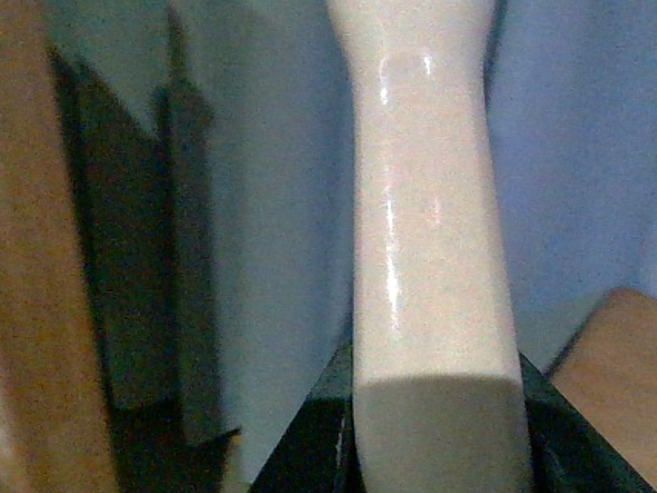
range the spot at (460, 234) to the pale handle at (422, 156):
0.014m.
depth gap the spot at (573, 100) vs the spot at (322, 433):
0.462m.
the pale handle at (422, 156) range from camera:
0.090m.
